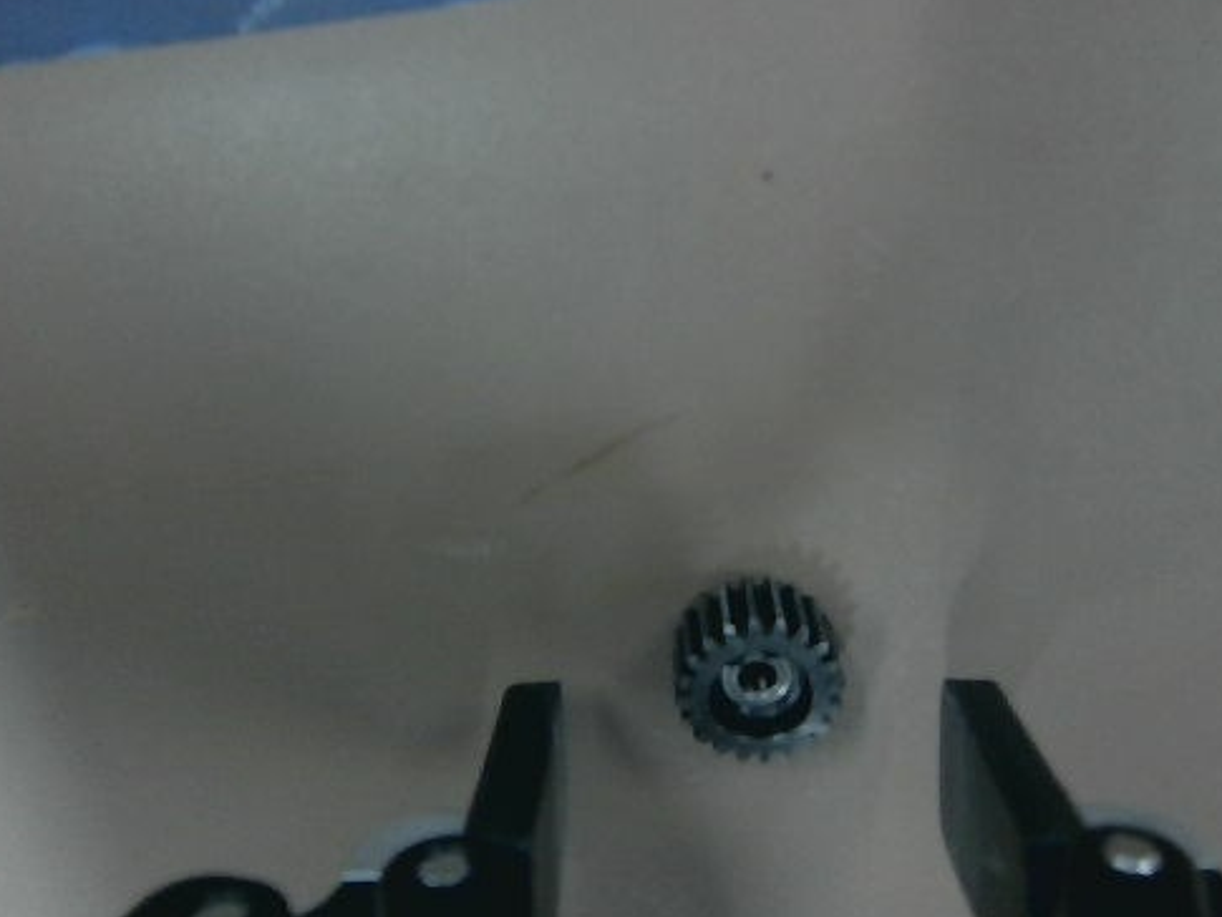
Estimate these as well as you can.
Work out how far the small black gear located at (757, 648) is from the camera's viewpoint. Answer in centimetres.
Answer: 15.1 centimetres
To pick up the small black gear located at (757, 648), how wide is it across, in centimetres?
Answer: 2.2 centimetres
